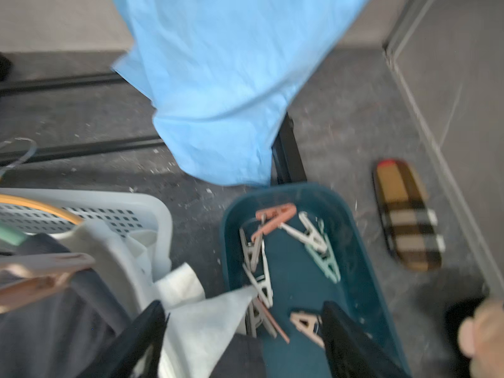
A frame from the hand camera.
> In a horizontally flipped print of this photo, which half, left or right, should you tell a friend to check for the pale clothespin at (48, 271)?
right
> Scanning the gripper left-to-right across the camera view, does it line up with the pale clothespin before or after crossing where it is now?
before
